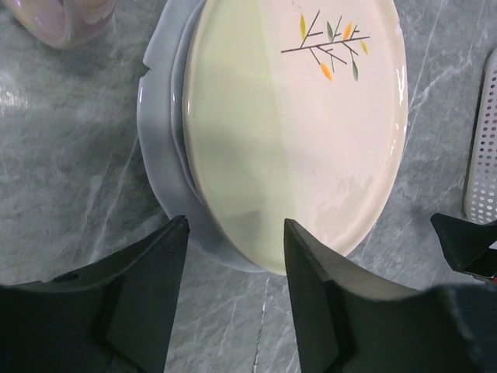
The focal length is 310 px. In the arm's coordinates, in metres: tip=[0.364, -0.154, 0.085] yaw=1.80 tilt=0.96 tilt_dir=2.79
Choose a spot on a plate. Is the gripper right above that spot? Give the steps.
Plate: at (296, 92)
Going straight down, the gripper lands at: (220, 219)
Gap right in the picture ~ 0.055 m
Gap up in the picture ~ 0.071 m
Picture right, in the arm's axes = (cos(yaw), sin(yaw)) = (cos(1.80), sin(1.80)) = (-0.227, 0.974)
Picture up, in the arm's axes = (-sin(yaw), cos(yaw)) = (-0.974, -0.227)
Move = gap right * picture right + gap up * picture up = 0.055 * (-0.227, 0.974) + 0.071 * (-0.974, -0.227) = (-0.082, 0.037) m
Goal = tip + move = (0.364, -0.154) + (-0.082, 0.037) = (0.282, -0.117) m
Distance to move = sqrt((-0.082)**2 + 0.037**2) = 0.090 m
Lined up (within 0.02 m)? 0.090 >= 0.02, so no
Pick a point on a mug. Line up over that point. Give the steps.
Mug: at (40, 19)
Going straight down, the gripper lands at: (220, 219)
Gap right in the picture ~ -0.071 m
Gap up in the picture ~ 0.092 m
Picture right, in the arm's axes = (cos(yaw), sin(yaw)) = (cos(1.80), sin(1.80)) = (-0.227, 0.974)
Picture up, in the arm's axes = (-sin(yaw), cos(yaw)) = (-0.974, -0.227)
Move = gap right * picture right + gap up * picture up = -0.071 * (-0.227, 0.974) + 0.092 * (-0.974, -0.227) = (-0.073, -0.090) m
Goal = tip + move = (0.364, -0.154) + (-0.073, -0.090) = (0.291, -0.244) m
Distance to move = sqrt((-0.073)**2 + (-0.090)**2) = 0.116 m
Lined up before the move (within 0.02 m)? 0.116 >= 0.02, so no
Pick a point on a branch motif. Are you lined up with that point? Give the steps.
Branch motif: at (318, 48)
Going straight down, the gripper lands at: (220, 219)
Gap right in the picture ~ 0.073 m
Gap up in the picture ~ 0.100 m
Picture right, in the arm's axes = (cos(yaw), sin(yaw)) = (cos(1.80), sin(1.80)) = (-0.227, 0.974)
Picture up, in the arm's axes = (-sin(yaw), cos(yaw)) = (-0.974, -0.227)
Move = gap right * picture right + gap up * picture up = 0.073 * (-0.227, 0.974) + 0.100 * (-0.974, -0.227) = (-0.114, 0.048) m
Goal = tip + move = (0.364, -0.154) + (-0.114, 0.048) = (0.250, -0.106) m
Distance to move = sqrt((-0.114)**2 + 0.048**2) = 0.124 m
Lined up (within 0.02 m)? 0.124 >= 0.02, so no
